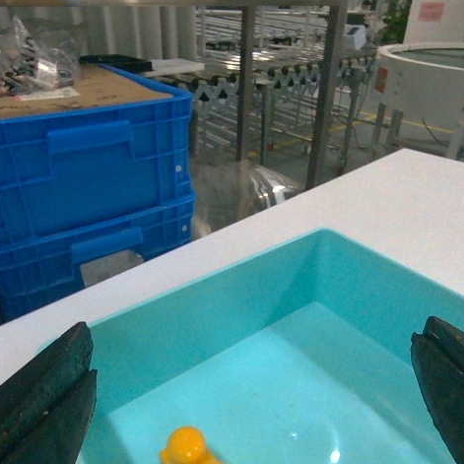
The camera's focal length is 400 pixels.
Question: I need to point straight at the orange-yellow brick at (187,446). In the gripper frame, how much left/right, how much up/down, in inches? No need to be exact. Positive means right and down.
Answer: -1, 7

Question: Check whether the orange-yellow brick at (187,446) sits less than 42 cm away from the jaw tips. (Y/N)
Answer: Y.

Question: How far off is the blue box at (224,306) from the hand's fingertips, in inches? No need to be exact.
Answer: 11

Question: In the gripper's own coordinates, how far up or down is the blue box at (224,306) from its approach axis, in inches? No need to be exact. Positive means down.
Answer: 7

